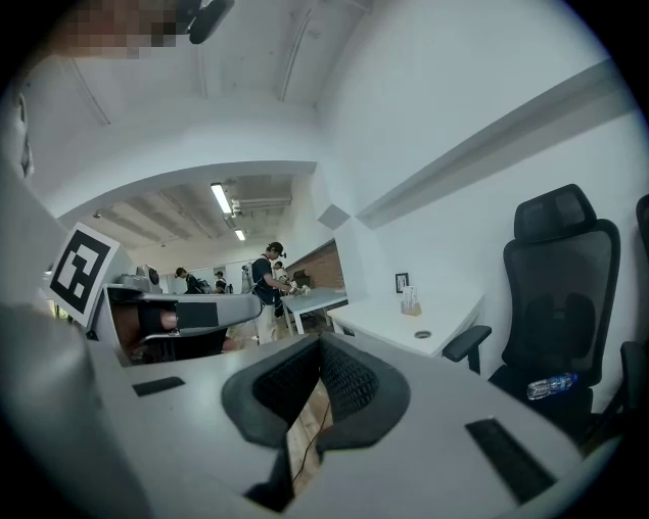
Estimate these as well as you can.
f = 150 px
Prompt: What's the as-the-crow-flies distance from pixel <445, 197> to the holder at <410, 301>? Give it in centimeters.
Response: Around 63.8 centimetres

Prompt: Length of the straight line joining pixel <189, 267> and pixel <388, 136>? Give it in centimeters.
Response: Around 628.5 centimetres

Prompt: Please determine whether pixel <286, 263> is closer to the camera than pixel <398, 273>.
Response: No

Prompt: Camera distance of the holder at <410, 301>? Give it in centimeters.
Response: Around 71.0 centimetres

Prompt: Range to pixel <388, 136>? Give it in centimeters.
Response: Around 80.4 centimetres

